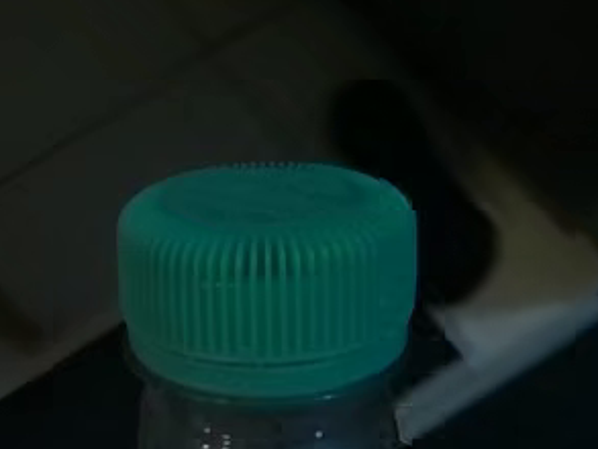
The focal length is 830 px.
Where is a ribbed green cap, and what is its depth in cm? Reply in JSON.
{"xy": [270, 276], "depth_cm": 7.0}
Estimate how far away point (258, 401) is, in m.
0.07
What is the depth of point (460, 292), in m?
0.69
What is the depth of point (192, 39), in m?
0.80
